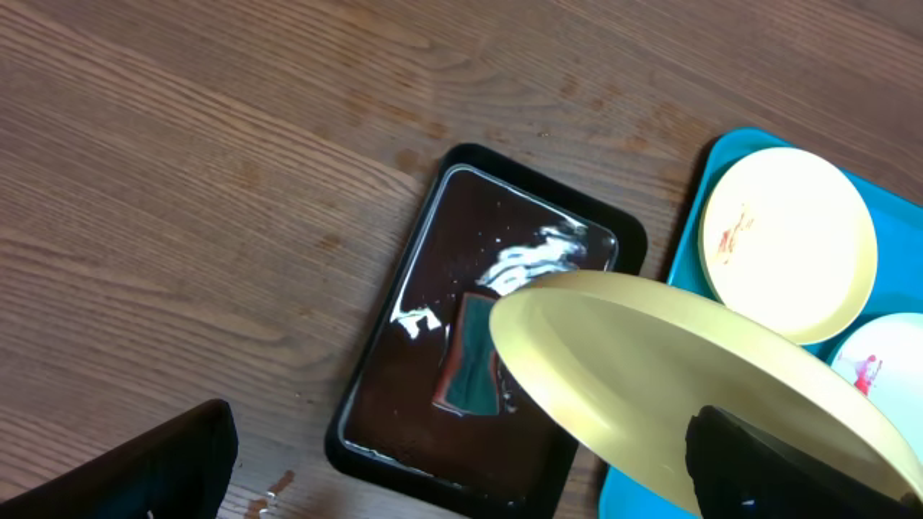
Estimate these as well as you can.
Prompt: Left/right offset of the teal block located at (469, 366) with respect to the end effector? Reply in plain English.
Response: Centering the tool tip on the teal block located at (469, 366) calls for a sideways translation of 5 mm to the right.

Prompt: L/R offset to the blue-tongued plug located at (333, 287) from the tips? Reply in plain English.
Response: I don't see the blue-tongued plug anywhere in the frame.

